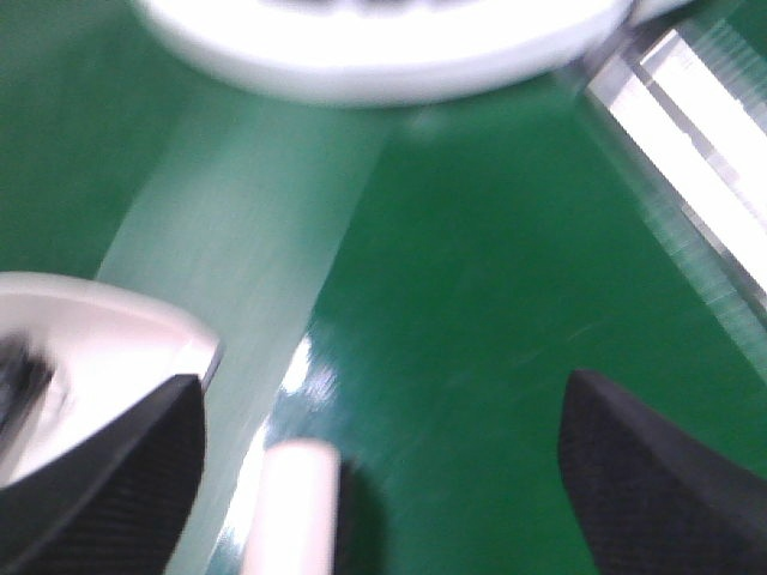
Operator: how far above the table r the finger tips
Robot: About 212 millimetres
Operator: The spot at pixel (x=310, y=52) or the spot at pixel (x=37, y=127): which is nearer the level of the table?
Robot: The spot at pixel (x=37, y=127)
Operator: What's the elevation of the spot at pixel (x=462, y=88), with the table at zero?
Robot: About 28 millimetres
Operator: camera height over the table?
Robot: About 330 millimetres
